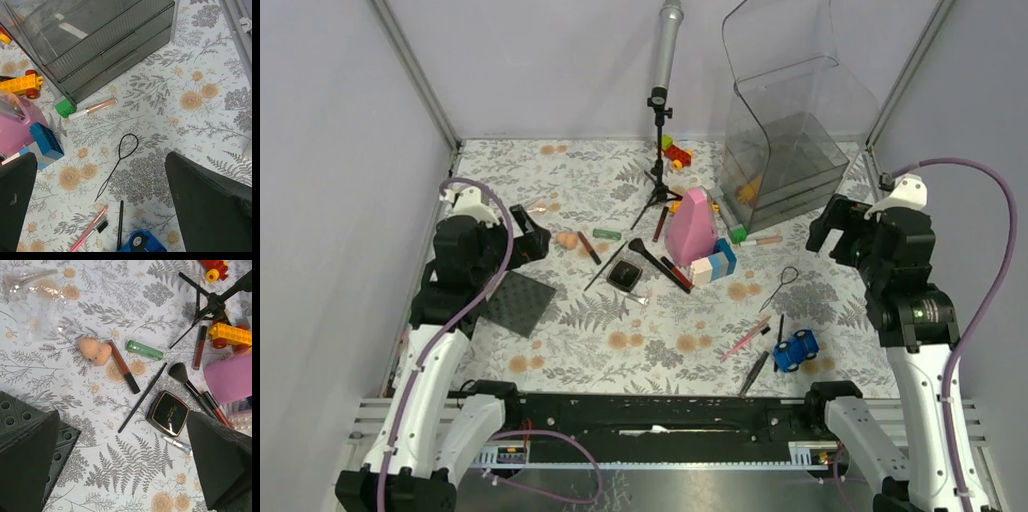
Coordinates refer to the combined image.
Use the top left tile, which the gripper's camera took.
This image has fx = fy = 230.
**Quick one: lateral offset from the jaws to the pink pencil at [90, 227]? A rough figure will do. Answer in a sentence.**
The left-right offset of the pink pencil at [90, 227] with respect to the end effector is 2 cm left.

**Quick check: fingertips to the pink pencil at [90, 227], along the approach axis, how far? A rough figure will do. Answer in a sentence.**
The fingertips would draw even with the pink pencil at [90, 227] after a forward move of 4 cm.

